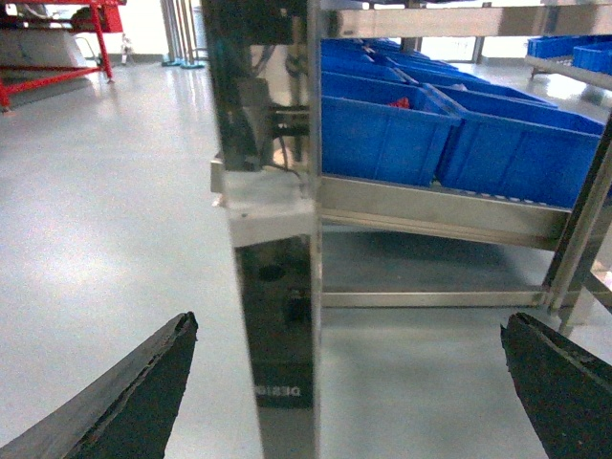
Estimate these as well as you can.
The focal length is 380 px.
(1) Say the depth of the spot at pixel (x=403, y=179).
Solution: Somewhere near 84.7 centimetres.
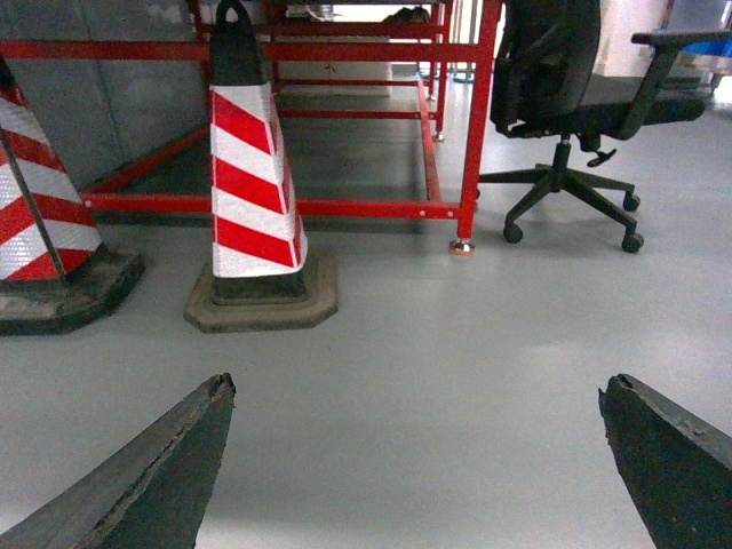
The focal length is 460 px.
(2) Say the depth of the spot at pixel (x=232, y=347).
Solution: Somewhere near 103.3 centimetres.
